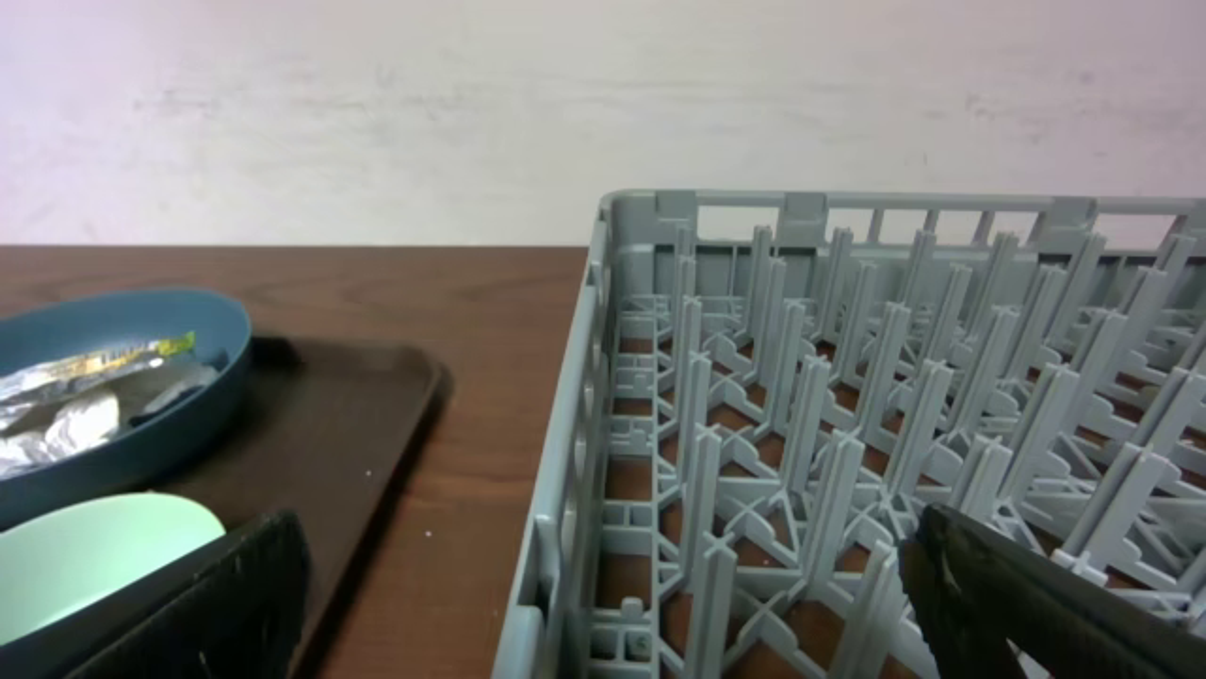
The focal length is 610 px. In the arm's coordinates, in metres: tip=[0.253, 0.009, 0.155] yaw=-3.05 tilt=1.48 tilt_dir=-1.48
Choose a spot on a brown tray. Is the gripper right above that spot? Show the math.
Brown tray: at (315, 449)
Where the gripper would land: below the picture
Error right in the picture ≈ -0.178 m
Error up in the picture ≈ 0.220 m
Picture right, in the arm's axes = (cos(yaw), sin(yaw)) = (cos(-3.05), sin(-3.05)) = (-0.996, -0.091)
Picture up, in the arm's axes = (-sin(yaw), cos(yaw)) = (0.091, -0.996)
Move = error right · picture right + error up · picture up = -0.178 · (-0.996, -0.091) + 0.220 · (0.091, -0.996) = (0.197, -0.203) m
Goal = tip + move = (0.253, 0.009) + (0.197, -0.203) = (0.450, -0.194) m
Distance to move = √(0.197² + (-0.203)²) = 0.283 m
Lined up (within 0.02 m)? 0.283 ≥ 0.02, so no
